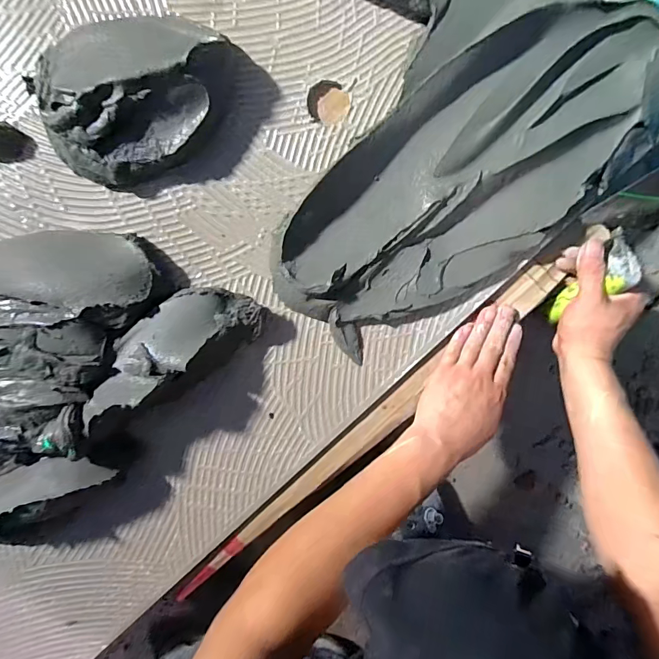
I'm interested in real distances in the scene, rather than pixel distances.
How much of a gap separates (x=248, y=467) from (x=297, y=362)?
5.34 inches

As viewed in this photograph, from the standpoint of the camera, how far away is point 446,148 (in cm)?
44.7

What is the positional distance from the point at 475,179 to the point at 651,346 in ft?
1.23

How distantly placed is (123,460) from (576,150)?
59.6cm

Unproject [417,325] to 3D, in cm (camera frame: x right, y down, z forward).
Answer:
(10.0, -0.5, 47.8)

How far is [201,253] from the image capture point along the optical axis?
0.46 m

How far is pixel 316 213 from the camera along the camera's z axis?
445 mm

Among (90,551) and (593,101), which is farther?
(90,551)

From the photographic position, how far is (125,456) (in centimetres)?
47.0

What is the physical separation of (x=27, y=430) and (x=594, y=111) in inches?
25.49

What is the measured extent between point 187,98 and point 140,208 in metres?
0.12

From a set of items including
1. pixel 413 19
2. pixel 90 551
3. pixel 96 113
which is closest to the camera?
pixel 96 113

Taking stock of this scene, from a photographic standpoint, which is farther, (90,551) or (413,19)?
(90,551)

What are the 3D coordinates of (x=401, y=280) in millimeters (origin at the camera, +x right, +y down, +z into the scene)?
(78, -54, 461)

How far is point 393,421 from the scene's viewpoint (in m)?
0.50

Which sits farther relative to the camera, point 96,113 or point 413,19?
point 413,19

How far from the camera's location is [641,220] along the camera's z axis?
0.43m

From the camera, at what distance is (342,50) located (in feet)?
1.45

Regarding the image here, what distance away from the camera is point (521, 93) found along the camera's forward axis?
437 mm

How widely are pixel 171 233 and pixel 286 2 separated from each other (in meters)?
0.26

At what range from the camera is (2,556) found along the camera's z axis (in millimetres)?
475

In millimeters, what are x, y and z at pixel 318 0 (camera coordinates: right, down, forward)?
(-11, -336, 433)

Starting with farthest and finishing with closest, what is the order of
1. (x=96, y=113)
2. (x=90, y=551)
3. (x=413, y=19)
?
(x=90, y=551) → (x=413, y=19) → (x=96, y=113)
